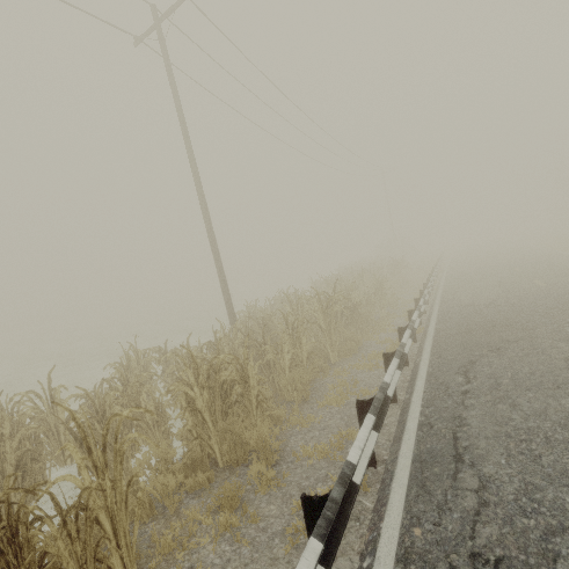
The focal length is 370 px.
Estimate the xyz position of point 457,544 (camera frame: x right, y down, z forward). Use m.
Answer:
(1.48, 2.23, 3.07)

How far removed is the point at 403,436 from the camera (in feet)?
16.7

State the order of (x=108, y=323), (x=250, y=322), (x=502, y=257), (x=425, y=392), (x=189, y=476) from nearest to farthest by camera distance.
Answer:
1. (x=189, y=476)
2. (x=425, y=392)
3. (x=250, y=322)
4. (x=502, y=257)
5. (x=108, y=323)

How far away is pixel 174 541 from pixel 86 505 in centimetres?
138

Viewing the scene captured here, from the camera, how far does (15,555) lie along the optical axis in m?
2.66

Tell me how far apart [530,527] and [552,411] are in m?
2.34

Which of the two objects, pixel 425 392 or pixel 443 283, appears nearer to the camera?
pixel 425 392

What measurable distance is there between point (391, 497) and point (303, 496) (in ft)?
4.93

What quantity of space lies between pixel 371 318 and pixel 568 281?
7463mm

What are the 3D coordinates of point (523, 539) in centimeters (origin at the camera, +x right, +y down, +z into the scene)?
(197, 212, 299)

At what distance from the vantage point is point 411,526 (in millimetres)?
3383

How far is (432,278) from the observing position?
16.4 m

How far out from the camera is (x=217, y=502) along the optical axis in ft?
13.5

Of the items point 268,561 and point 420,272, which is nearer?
point 268,561

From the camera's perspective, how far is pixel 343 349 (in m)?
10.1

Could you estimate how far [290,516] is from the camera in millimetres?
4038

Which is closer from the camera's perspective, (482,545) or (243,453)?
(482,545)

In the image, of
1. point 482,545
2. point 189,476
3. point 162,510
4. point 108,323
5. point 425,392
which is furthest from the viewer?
point 108,323

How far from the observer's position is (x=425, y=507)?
142 inches

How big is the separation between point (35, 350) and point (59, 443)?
96.1ft
